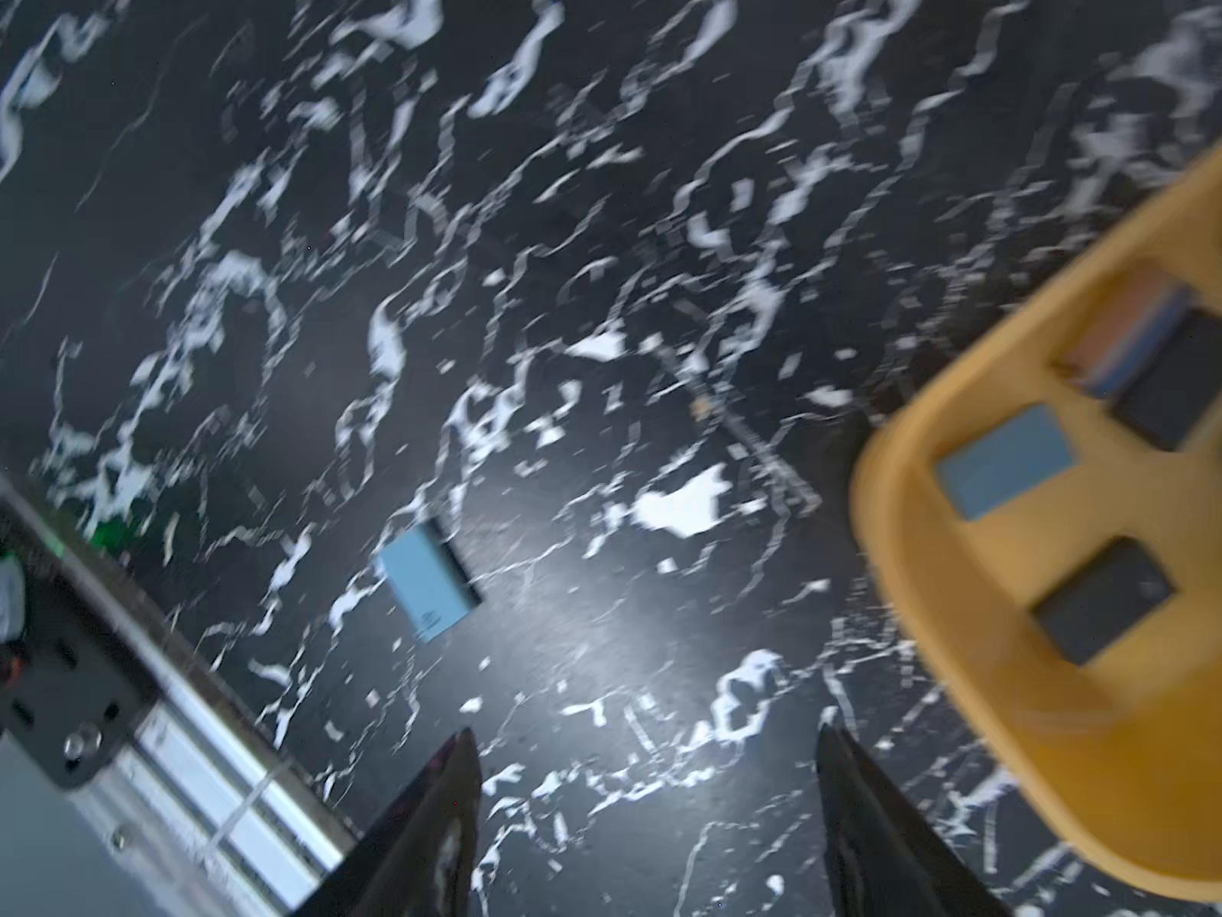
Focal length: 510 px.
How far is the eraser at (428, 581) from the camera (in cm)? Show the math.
True size ≈ 4.3 cm
Endpoints: (401, 535), (454, 624)
Apparent size = √((454 - 401)² + (624 - 535)²) = 104 px
Distance from the camera = focal length × true size / apparent size = 510 × 4.3 / 104 = 21.1 cm
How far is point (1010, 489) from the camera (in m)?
0.194
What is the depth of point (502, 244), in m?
0.224
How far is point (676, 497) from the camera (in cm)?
22.1
